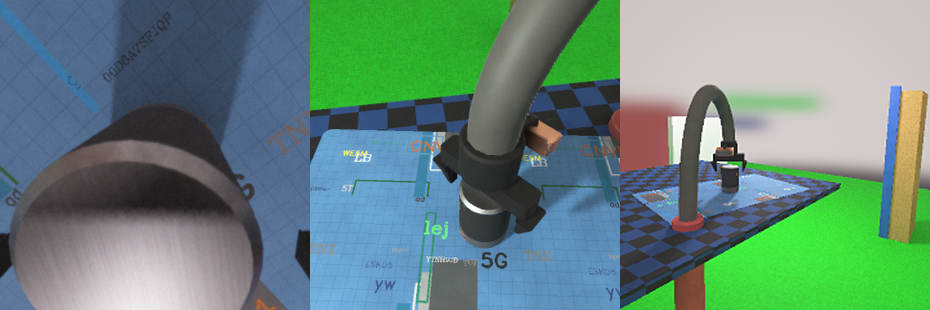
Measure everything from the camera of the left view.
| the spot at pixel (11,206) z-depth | 0.200 m |
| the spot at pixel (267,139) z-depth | 0.165 m |
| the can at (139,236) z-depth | 0.068 m |
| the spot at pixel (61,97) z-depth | 0.172 m |
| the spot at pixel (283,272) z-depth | 0.193 m |
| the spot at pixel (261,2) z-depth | 0.144 m |
